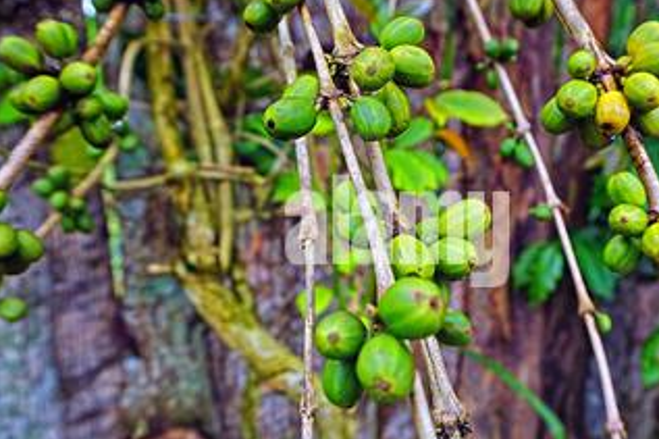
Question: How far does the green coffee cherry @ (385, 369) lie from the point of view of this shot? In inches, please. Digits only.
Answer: 6.3

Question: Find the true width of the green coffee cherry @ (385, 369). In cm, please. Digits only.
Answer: 1.4

